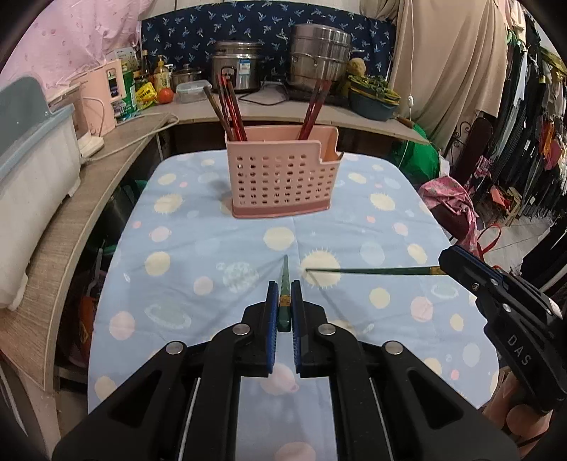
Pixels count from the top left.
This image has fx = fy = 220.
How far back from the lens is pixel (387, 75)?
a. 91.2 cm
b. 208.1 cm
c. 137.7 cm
a
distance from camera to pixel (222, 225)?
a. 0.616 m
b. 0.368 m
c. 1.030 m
b
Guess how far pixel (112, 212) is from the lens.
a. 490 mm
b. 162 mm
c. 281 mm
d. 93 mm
a
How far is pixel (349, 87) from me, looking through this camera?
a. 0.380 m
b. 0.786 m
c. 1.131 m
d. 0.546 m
b
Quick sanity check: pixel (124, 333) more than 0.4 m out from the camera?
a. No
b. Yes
a
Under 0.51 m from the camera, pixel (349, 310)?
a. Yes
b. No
a
